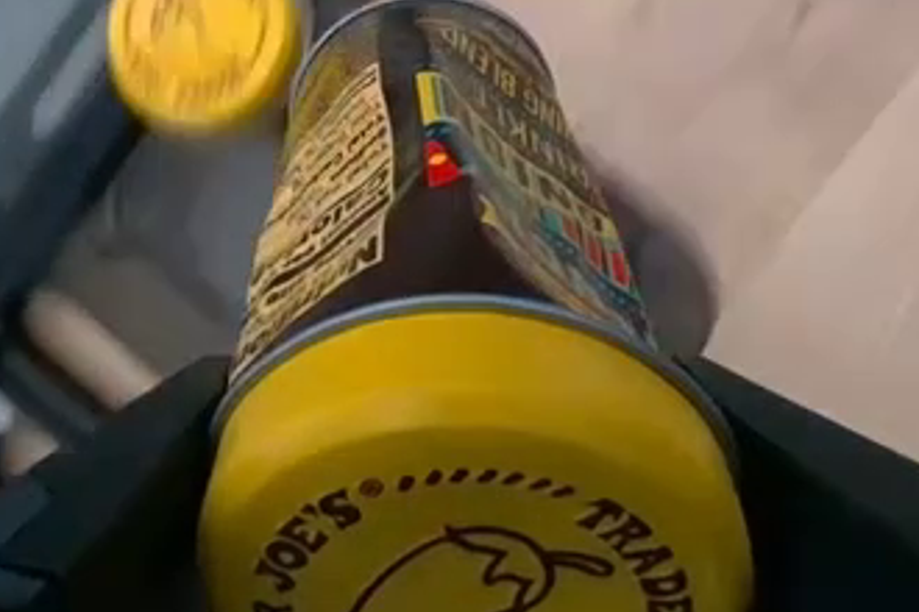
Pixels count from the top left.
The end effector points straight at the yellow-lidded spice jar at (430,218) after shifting 0 cm to the left and 3 cm up.
